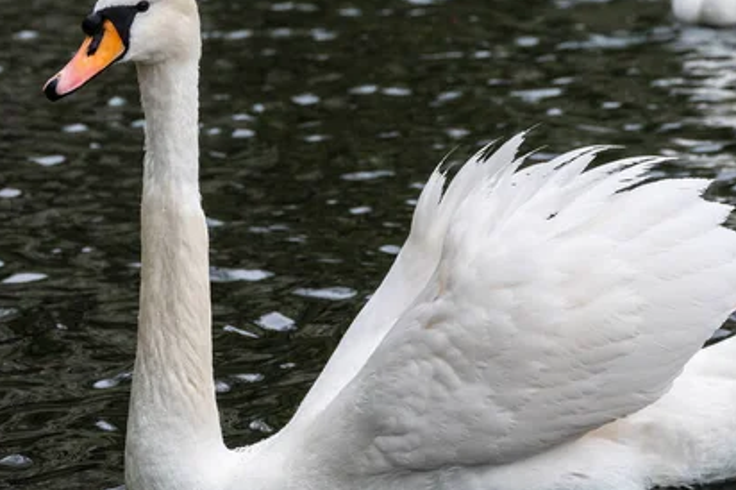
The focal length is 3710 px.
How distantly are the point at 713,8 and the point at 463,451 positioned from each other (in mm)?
16844

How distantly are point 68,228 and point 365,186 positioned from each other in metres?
2.00

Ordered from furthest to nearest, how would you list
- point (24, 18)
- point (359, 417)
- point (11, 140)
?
point (24, 18) → point (11, 140) → point (359, 417)

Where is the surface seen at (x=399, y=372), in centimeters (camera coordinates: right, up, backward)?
(10, -42, -1227)

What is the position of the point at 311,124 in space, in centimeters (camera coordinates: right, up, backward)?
(-37, 79, -2440)

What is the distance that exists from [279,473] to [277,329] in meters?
4.16

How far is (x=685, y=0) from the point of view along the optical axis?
29.6m

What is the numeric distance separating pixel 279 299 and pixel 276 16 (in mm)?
12850

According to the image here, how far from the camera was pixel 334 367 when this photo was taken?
13.8 metres

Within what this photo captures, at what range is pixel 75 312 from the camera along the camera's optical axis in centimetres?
1769

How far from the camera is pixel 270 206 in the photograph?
821 inches

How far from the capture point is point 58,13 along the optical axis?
31.2 metres

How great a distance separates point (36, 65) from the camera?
27.9 meters

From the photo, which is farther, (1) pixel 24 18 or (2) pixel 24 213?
(1) pixel 24 18

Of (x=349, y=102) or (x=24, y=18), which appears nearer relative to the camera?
(x=349, y=102)

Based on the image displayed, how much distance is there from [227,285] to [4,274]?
1240 millimetres

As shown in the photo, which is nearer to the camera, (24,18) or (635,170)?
(635,170)

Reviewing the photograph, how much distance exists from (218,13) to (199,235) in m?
17.8

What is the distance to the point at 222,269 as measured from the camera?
1878 cm

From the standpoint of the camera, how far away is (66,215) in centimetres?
2072

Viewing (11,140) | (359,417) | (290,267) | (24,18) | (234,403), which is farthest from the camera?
(24,18)

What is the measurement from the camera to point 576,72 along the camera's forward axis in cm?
2625

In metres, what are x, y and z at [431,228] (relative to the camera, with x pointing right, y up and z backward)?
(0.24, 0.06, -13.86)
